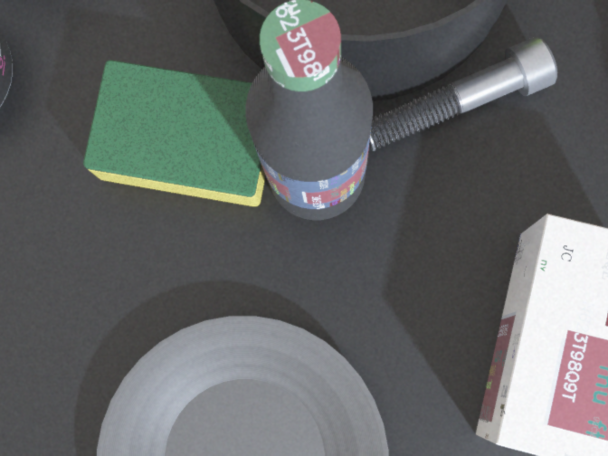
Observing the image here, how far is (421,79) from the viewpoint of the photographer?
1.791 ft

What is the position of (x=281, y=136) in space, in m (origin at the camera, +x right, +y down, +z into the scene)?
(-0.010, -0.041, 0.405)

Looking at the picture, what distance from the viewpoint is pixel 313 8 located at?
340mm

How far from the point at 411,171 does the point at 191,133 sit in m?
0.137

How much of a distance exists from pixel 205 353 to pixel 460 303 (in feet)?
0.509

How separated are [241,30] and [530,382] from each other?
0.252 m

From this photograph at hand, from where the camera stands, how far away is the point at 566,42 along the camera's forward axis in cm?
57.3

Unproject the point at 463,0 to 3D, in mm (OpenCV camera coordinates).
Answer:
(100, -143, 575)

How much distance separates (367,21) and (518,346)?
0.748ft

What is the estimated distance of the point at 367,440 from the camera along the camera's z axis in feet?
1.719

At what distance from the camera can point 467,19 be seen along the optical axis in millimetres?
470

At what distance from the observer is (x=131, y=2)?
0.589 metres

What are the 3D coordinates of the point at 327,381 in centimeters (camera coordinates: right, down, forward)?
(1.4, 8.9, 53.3)

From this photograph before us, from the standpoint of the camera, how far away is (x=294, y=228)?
0.561 metres

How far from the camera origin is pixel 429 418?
0.541 meters

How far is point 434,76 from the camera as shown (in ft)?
1.824

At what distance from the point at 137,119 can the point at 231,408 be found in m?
0.180

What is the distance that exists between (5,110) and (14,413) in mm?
190
